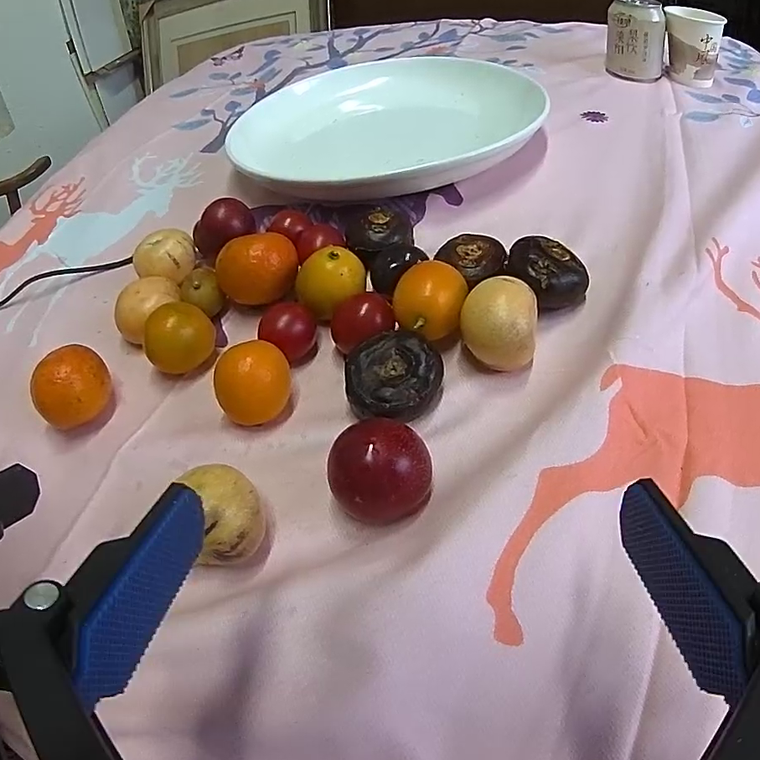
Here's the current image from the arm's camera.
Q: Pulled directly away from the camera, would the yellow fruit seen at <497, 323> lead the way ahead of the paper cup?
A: no
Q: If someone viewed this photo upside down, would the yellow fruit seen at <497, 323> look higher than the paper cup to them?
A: yes
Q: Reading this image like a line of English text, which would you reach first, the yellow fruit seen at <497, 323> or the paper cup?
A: the yellow fruit
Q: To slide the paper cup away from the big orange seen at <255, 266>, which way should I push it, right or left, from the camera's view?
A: right
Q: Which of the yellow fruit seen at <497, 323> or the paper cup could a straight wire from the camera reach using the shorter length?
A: the yellow fruit
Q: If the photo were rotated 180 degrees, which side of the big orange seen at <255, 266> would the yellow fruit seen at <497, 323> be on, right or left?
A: left
